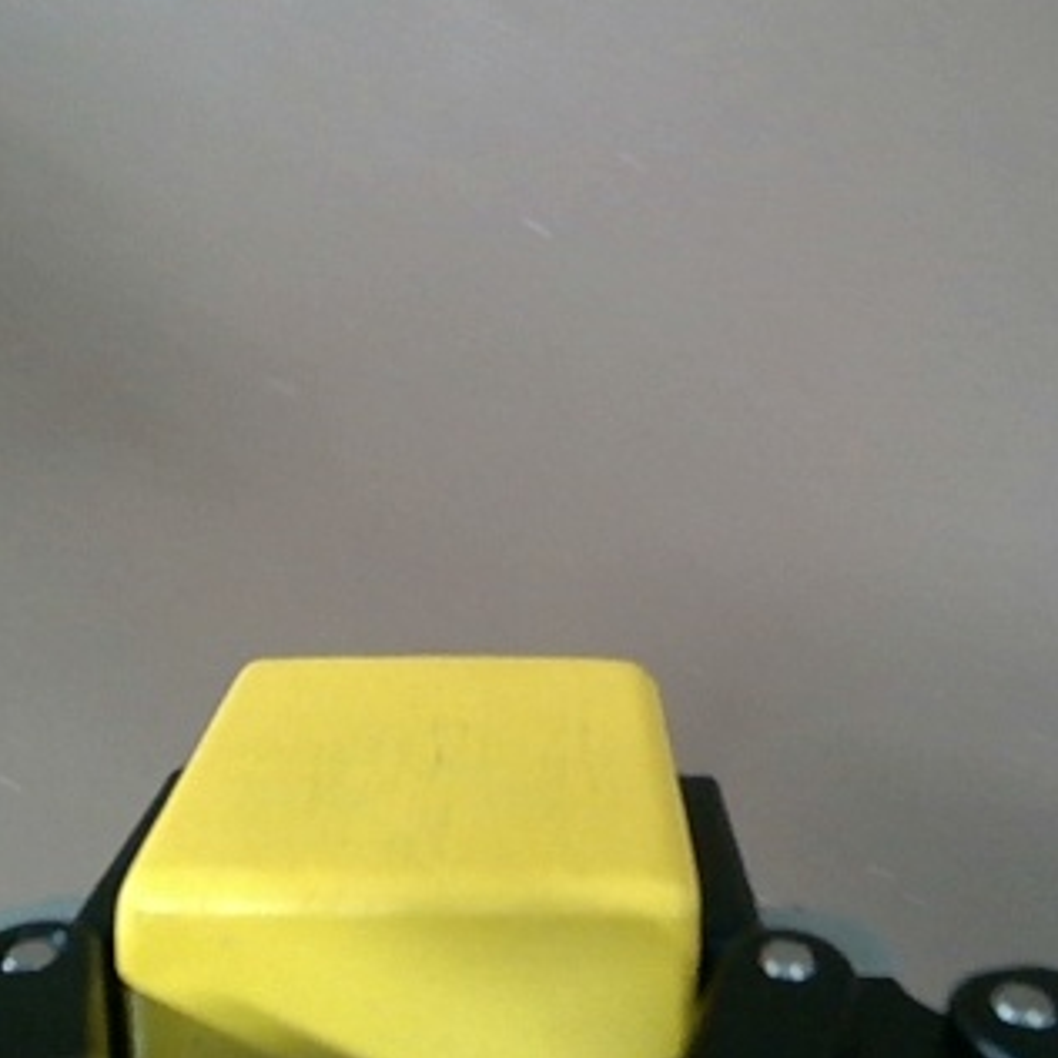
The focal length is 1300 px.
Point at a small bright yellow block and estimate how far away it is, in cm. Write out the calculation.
Pixel: (406, 939)
Edges: (118, 915), (698, 915)
Apparent span = 698 - 118 = 580 px
Actual span ≈ 5.0 cm
Depth = focal length · actual span / apparent span = 1300 · 5.0 / 580 = 11.2 cm
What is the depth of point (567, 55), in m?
0.38
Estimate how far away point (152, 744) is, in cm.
42.8
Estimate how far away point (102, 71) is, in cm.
40.8
